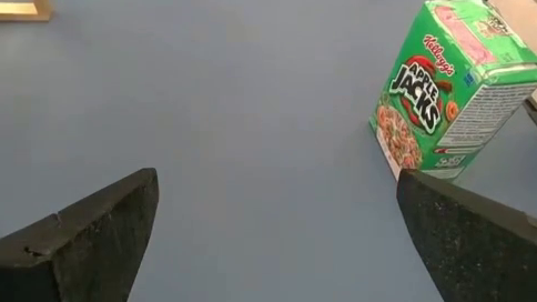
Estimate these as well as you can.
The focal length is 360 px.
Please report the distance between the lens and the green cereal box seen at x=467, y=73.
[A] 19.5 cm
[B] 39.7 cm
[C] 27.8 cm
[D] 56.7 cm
[A] 19.5 cm
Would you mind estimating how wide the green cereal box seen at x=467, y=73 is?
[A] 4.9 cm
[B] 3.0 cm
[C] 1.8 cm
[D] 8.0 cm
[D] 8.0 cm
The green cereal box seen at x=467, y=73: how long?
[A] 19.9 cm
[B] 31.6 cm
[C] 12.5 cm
[C] 12.5 cm
